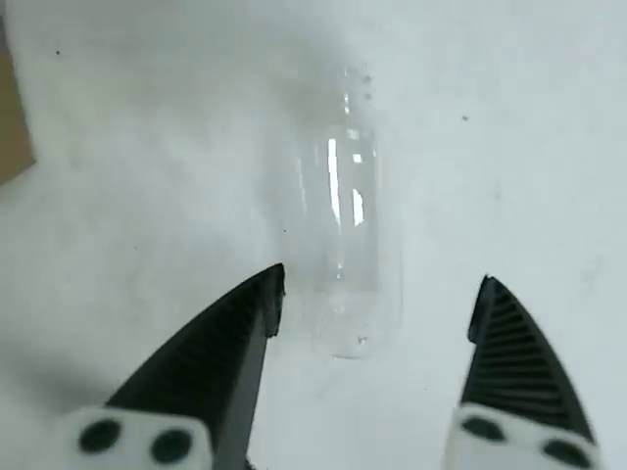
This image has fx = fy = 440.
Query: Where along the depth axis is point x=27, y=316, counting from the camera? No need to be exact. Tell me briefly.
Result: The camera is 233 millimeters from point x=27, y=316.
Query: Please determine whether point x=341, y=288 is closer to the camera than point x=546, y=149. Yes or no?
Result: No.
Query: If I'm looking through this camera, how far away is point x=476, y=71? No need to be exact. Tell me briefly.
Result: Maybe 161 millimeters.
Query: Looking at this photo, is point x=605, y=422 or point x=473, y=276 farther from where the picture was taken? Tell me briefly.
Result: It's point x=605, y=422.
Query: distance camera point x=587, y=386
No need to be exact. Tell me briefly.
Result: 223 millimeters, roughly.
Query: how far away is point x=605, y=422 from point x=27, y=316
No need to be exact. Tell me briefly.
Result: Estimated: 310 millimeters.
